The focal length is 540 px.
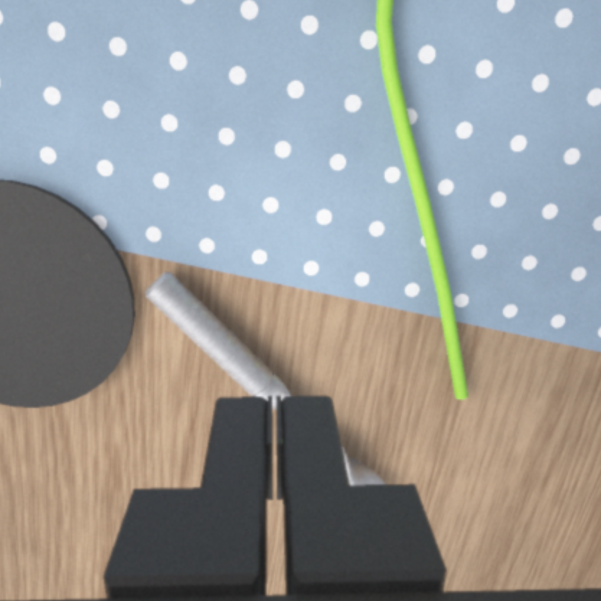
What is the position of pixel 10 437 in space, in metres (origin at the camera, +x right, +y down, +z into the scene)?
(-0.123, 0.058, 0.225)

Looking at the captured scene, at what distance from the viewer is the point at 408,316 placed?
211 millimetres

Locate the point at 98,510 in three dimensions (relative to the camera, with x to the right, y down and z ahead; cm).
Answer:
(-9.1, 9.5, 23.9)

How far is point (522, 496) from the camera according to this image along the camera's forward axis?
9.58 inches

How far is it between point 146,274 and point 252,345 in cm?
5.0

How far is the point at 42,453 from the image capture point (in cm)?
22.8

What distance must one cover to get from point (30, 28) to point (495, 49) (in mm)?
151

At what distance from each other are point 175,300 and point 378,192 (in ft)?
0.272

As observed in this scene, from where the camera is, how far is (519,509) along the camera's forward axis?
246 millimetres

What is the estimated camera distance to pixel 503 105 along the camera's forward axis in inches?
7.29

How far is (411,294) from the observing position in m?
0.208

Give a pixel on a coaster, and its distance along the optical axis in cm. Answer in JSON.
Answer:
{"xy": [10, 293], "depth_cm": 19.8}

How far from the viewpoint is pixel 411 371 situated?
220 millimetres

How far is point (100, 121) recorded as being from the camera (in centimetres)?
18.2

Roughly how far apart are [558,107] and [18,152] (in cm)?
18.7
